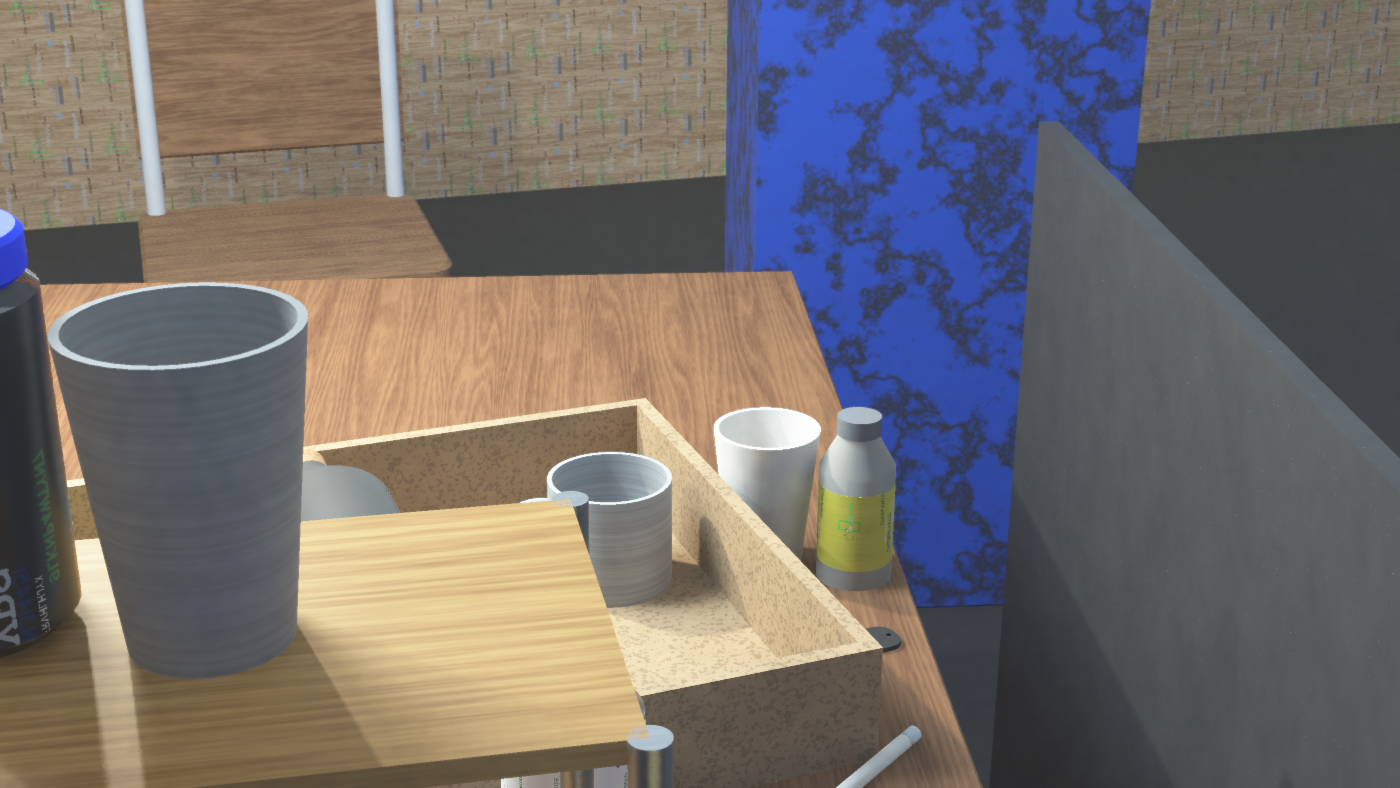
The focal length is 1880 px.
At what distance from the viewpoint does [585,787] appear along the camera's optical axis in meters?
0.738

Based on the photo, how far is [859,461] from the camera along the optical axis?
1.267m

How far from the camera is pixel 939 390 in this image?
2.626m

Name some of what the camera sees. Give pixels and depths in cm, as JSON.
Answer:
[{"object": "mug", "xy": [626, 526], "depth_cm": 124.6}, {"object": "bottle", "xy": [856, 505], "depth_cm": 127.2}]

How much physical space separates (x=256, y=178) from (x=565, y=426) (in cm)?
335.7

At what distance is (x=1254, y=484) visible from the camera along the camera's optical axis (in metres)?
1.328

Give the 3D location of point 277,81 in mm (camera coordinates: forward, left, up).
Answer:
(2977, 668, 494)

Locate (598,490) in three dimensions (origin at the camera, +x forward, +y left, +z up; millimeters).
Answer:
(1322, 71, -68)

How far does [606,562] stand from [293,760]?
2.361 ft

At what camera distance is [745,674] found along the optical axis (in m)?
1.048

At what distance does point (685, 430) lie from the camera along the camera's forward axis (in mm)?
1553

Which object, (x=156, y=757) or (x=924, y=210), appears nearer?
(x=156, y=757)

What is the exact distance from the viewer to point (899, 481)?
8.777 ft

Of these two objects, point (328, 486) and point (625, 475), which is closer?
point (328, 486)

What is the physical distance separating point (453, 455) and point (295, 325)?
0.812 meters

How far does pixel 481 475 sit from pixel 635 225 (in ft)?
10.346

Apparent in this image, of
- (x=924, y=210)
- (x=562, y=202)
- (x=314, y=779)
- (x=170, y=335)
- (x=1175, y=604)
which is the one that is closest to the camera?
(x=314, y=779)

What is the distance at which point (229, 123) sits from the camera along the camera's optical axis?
2.979 metres
